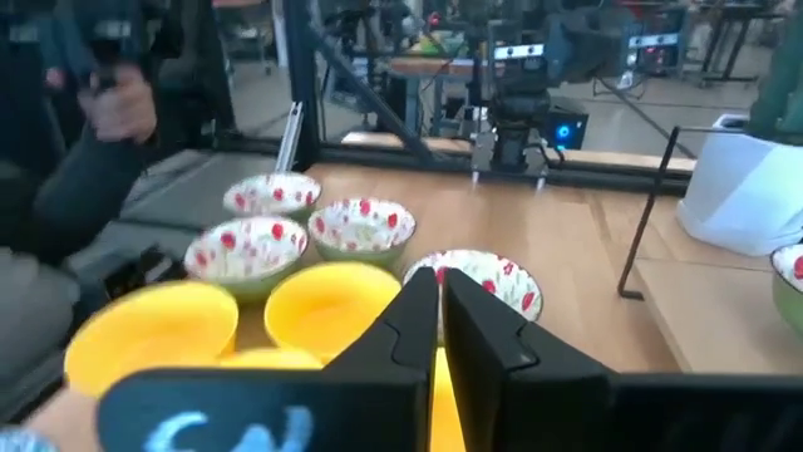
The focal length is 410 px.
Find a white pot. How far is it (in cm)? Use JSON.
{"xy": [740, 207], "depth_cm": 47.2}
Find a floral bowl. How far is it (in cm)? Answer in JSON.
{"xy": [244, 256], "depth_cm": 47.1}
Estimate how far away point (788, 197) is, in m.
0.453
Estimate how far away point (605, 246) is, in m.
0.603
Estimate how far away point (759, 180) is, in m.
0.458
